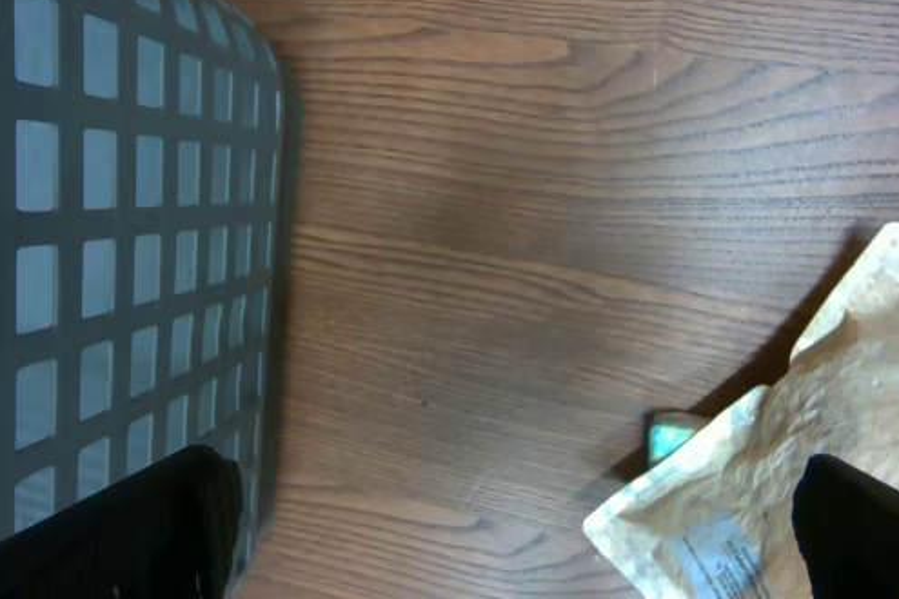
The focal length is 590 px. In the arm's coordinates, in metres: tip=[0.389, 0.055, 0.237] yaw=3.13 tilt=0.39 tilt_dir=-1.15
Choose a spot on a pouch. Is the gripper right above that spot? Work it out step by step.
Pouch: at (889, 436)
Spot straight below the gripper: (582, 292)
Gap right in the picture ≈ 0.127 m
Gap up in the picture ≈ -0.044 m
Picture right, in the arm's axes = (cos(yaw), sin(yaw)) = (cos(3.13), sin(3.13)) = (-1.000, 0.012)
Picture up, in the arm's axes = (-sin(yaw), cos(yaw)) = (-0.012, -1.000)
Move = gap right × picture right + gap up × picture up = 0.127 × (-1.000, 0.012) + (-0.044) × (-0.012, -1.000) = (-0.126, 0.046) m
New position = tip + move = (0.389, 0.055) + (-0.126, 0.046) = (0.263, 0.101) m
Distance to move = √((-0.126)² + 0.046²) = 0.134 m
Lined up (within 0.02 m)? 0.134 ≥ 0.02, so no
